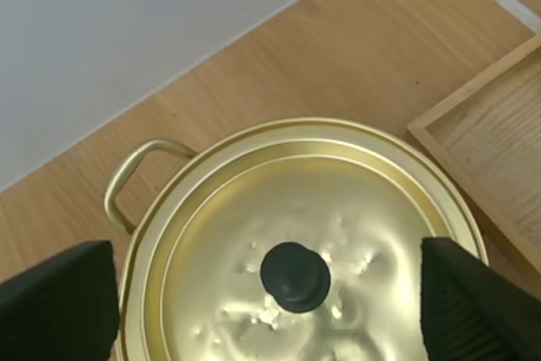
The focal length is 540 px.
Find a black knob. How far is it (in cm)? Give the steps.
Pixel: (294, 274)
Edges: (280, 306), (308, 249)
Span in pixels = sqrt((308 - 280)**2 + (306 - 249)**2) = 64 px
Real span ~ 2.7 cm
Depth = focal length * real span / span in pixels = 540 * 2.7 / 64 = 22.8 cm
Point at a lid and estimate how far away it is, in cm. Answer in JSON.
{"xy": [269, 340], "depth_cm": 23.3}
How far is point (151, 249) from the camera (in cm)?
25.9
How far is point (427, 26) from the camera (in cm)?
38.9
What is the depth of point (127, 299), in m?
0.25
